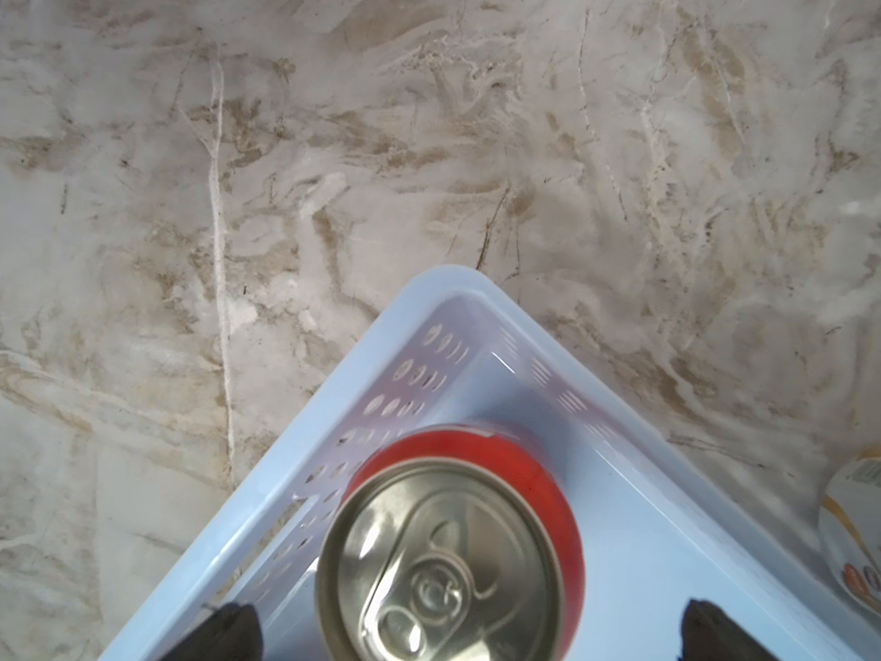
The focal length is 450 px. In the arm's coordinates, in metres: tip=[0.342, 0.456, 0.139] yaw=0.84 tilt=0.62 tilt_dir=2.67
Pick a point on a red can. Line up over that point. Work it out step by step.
Red can: at (450, 576)
Where the gripper would land: (474, 622)
Offset right in the image ~ -0.005 m
Offset up in the image ~ 0.009 m
Image right, in the arm's axes = (cos(yaw), sin(yaw)) = (cos(0.84), sin(0.84)) = (0.667, 0.745)
Image up, in the arm's axes = (-sin(yaw), cos(yaw)) = (-0.745, 0.667)
Move = offset right * image right + offset up * image up = -0.005 * (0.667, 0.745) + 0.009 * (-0.745, 0.667) = (-0.010, 0.002) m
Goal = tip + move = (0.342, 0.456) + (-0.010, 0.002) = (0.332, 0.458) m
Length of the move = sqrt((-0.010)**2 + 0.002**2) = 0.010 m
Lined up before moving (within 0.02 m)? 0.010 < 0.02, so yes
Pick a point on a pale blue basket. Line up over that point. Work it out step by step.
Pale blue basket: at (696, 547)
Where the gripper would land: (474, 622)
Offset right in the image ~ 0.076 m
Offset up in the image ~ -0.007 m (as if seen from straight overhead; perspective puts the point's pixel above the landing spot)
Image right, in the arm's axes = (cos(yaw), sin(yaw)) = (cos(0.84), sin(0.84)) = (0.667, 0.745)
Image up, in the arm's axes = (-sin(yaw), cos(yaw)) = (-0.745, 0.667)
Move = offset right * image right + offset up * image up = 0.076 * (0.667, 0.745) + (-0.007) * (-0.745, 0.667) = (0.056, 0.052) m
Goal = tip + move = (0.342, 0.456) + (0.056, 0.052) = (0.398, 0.508) m
Length of the move = sqrt(0.056**2 + 0.052**2) = 0.076 m
Lined up before moving (within 0.02 m)? 0.076 >= 0.02, so no
